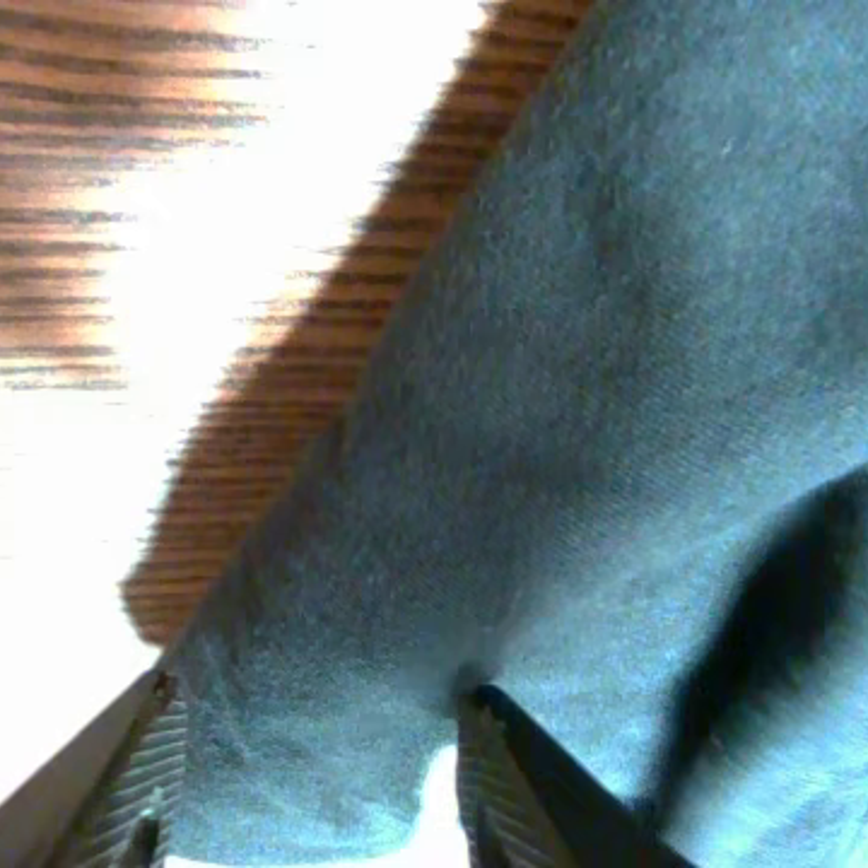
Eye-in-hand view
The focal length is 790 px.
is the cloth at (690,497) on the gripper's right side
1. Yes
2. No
1
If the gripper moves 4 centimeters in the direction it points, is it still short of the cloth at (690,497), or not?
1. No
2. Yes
1
